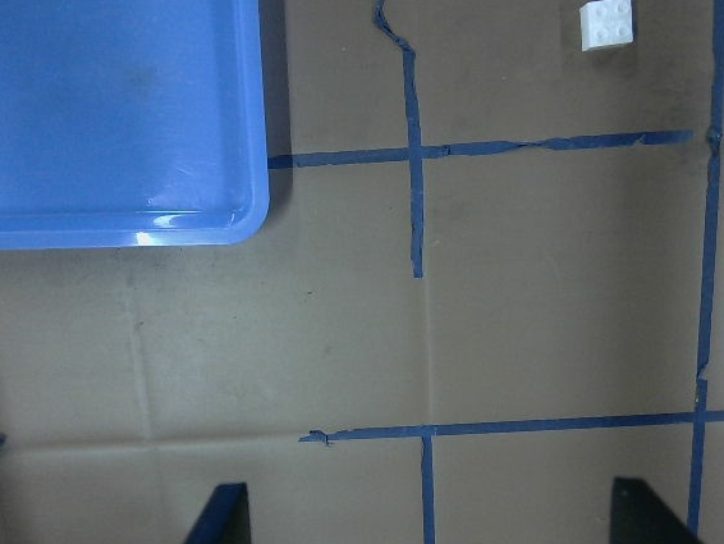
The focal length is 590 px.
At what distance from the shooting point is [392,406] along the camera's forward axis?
1.701 feet

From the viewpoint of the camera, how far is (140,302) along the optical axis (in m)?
0.512

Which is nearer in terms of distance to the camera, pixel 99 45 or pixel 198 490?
pixel 99 45

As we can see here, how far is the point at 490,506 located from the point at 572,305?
0.199 m

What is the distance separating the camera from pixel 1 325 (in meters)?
0.522

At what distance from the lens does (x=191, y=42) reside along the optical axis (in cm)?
46.7

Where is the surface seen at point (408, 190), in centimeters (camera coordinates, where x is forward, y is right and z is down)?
(48.1, 3.8, -6.7)

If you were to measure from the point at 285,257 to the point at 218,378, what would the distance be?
124 millimetres

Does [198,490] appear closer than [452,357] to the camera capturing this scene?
No

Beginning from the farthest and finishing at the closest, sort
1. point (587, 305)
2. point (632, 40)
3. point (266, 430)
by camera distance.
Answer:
point (266, 430) → point (587, 305) → point (632, 40)

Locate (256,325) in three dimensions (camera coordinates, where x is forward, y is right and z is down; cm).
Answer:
(51.0, -9.0, 4.6)

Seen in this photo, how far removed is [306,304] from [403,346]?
0.298 ft

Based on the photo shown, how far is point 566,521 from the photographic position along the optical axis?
1.746 ft

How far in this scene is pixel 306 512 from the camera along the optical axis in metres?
0.543

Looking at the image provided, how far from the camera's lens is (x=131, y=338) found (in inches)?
20.41

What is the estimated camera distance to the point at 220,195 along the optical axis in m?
0.489

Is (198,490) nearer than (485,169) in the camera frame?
No

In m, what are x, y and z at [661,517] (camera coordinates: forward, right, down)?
(0.120, 0.063, 0.051)

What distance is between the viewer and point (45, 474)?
1.799ft

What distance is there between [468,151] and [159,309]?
29.1cm

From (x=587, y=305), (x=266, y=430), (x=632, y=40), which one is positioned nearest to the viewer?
(x=632, y=40)

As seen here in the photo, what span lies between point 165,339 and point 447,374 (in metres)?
0.245

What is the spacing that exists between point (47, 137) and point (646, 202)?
1.602ft
